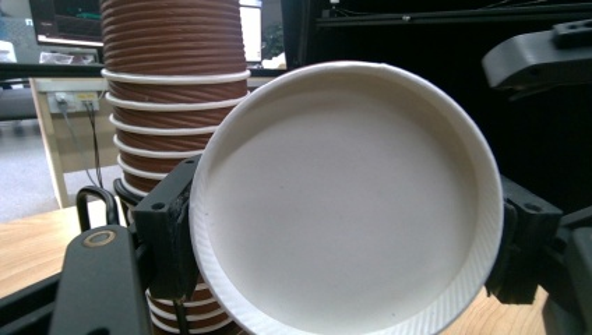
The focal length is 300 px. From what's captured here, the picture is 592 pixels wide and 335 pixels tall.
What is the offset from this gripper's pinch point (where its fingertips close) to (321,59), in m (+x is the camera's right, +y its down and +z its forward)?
(0.126, -0.546, 1.402)

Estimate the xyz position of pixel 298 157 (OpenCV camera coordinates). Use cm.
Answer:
(0.1, -0.3, 8.5)

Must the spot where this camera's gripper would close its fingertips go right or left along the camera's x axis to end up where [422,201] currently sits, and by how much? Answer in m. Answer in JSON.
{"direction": "right", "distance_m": 0.025}

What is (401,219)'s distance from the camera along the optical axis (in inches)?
3.33

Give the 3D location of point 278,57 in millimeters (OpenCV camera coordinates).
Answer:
(-117, -799, 2217)

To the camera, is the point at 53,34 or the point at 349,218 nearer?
the point at 349,218

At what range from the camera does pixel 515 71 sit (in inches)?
3.75

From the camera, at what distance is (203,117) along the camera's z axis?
170 mm

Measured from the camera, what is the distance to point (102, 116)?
1317 millimetres

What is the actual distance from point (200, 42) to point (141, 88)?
40 millimetres

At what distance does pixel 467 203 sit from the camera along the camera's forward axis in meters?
0.081

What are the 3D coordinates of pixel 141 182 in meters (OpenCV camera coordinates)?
(-0.092, 0.009, 0.181)

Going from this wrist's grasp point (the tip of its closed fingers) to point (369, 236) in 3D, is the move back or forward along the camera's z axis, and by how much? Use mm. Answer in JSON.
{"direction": "back", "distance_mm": 27}

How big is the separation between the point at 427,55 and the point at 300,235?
1.232 m

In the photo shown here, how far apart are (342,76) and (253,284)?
61 mm

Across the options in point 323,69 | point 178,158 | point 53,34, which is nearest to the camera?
point 323,69

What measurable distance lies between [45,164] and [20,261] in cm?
244.0

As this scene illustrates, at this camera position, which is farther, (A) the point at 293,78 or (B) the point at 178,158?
(B) the point at 178,158

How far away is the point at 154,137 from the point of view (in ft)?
0.553

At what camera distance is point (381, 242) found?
85 millimetres

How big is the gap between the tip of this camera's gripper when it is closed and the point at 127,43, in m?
0.127

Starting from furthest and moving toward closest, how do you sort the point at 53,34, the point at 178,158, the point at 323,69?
the point at 53,34 > the point at 178,158 > the point at 323,69

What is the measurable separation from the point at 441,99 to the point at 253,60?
2.166 m

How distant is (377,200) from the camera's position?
8.5cm

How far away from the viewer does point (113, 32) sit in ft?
0.518

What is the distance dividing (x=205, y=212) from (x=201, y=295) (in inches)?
5.47
